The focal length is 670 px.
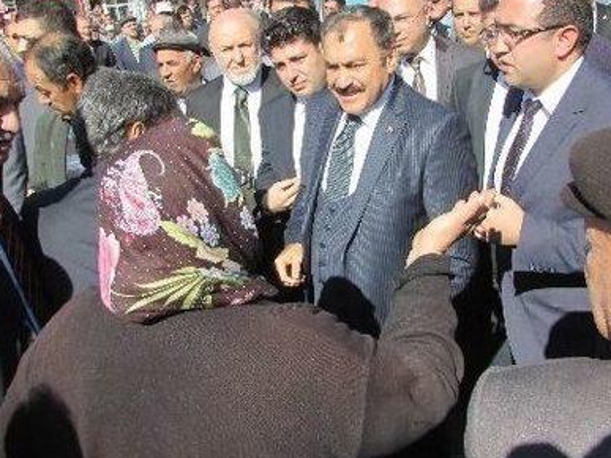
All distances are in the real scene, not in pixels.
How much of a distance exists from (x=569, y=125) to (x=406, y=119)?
25.7 inches

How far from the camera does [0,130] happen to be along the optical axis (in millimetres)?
2356

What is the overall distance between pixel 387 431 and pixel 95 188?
141cm

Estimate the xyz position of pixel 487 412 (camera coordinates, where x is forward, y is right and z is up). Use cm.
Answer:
(119, 32, -33)

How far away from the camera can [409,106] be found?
9.30ft

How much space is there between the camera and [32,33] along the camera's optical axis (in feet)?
15.9

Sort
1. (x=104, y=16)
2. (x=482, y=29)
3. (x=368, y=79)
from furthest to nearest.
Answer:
(x=104, y=16)
(x=482, y=29)
(x=368, y=79)

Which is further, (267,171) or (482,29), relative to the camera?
(482,29)

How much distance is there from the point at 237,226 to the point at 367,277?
135 centimetres

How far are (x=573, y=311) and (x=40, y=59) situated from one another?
305 centimetres

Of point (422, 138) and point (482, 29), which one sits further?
point (482, 29)

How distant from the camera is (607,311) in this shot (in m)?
1.27

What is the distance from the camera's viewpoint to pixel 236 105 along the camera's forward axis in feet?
15.2

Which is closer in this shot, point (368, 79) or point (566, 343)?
point (566, 343)

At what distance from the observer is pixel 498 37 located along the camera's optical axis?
2973 millimetres

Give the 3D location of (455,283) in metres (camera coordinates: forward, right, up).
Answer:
(2.78, 0.63, -0.23)

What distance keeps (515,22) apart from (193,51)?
3.27 metres

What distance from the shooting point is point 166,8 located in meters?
10.3

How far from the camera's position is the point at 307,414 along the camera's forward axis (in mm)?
1349

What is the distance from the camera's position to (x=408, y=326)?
5.27ft

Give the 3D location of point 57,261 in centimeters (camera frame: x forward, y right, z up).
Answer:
(242, -88, -11)

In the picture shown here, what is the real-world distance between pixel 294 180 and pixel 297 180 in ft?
0.08

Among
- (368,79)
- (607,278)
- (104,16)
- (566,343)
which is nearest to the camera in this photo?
(607,278)
